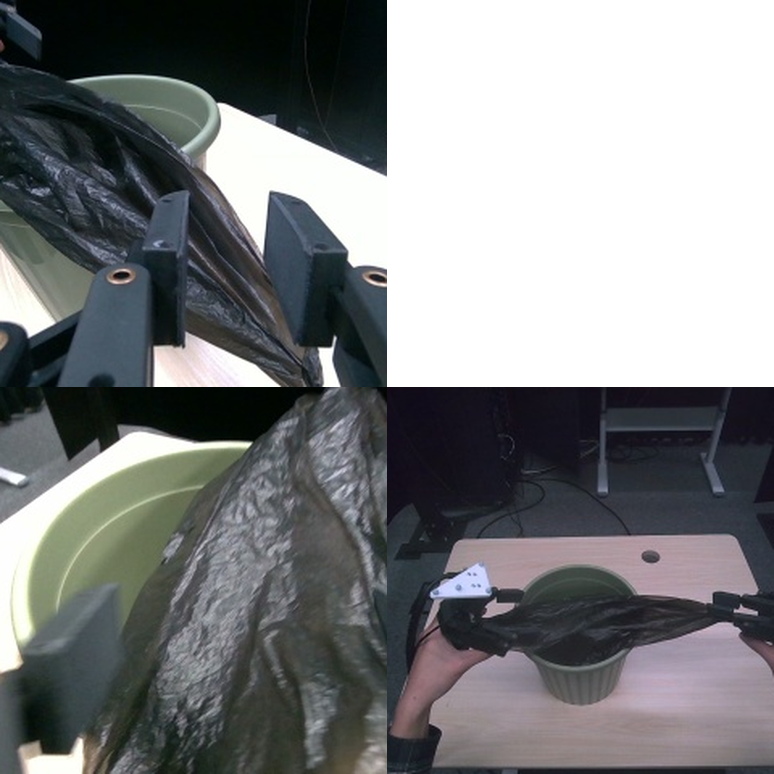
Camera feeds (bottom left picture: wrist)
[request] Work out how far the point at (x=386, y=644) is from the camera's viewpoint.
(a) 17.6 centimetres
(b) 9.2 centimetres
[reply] (b)
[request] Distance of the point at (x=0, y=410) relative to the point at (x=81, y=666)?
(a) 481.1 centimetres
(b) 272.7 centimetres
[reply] (b)
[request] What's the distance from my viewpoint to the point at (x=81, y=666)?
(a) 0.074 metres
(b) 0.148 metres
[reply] (a)
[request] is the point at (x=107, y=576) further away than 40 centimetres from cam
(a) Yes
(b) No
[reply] (b)
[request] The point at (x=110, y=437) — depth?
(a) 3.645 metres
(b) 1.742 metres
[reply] (b)
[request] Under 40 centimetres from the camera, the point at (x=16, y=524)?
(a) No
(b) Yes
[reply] (a)
